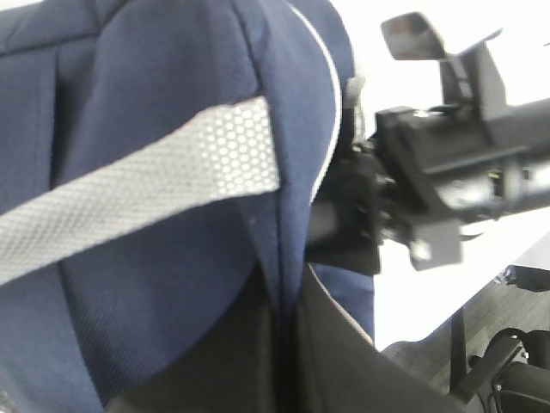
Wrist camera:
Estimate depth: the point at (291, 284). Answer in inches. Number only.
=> 4
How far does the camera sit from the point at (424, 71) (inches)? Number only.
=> 18
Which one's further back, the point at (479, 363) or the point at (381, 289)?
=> point at (479, 363)
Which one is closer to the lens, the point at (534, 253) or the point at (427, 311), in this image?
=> point at (427, 311)
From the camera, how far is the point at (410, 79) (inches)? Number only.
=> 18
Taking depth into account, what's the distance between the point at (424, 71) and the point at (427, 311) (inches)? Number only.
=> 11
